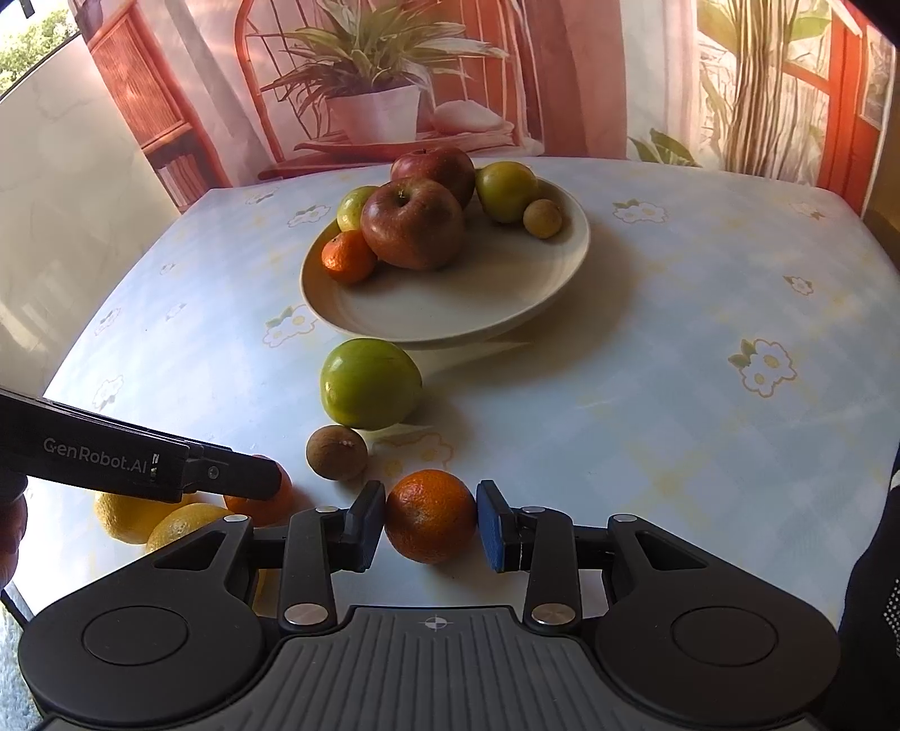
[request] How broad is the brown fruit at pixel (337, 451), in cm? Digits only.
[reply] 3.0
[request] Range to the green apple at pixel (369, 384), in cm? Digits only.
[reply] 19.0
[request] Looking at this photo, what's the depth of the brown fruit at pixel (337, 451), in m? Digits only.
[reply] 0.190
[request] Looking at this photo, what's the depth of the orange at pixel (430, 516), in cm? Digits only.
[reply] 13.3
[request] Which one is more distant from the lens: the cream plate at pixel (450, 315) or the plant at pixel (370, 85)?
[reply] plant
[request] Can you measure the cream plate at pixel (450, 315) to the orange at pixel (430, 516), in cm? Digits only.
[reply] 14.5
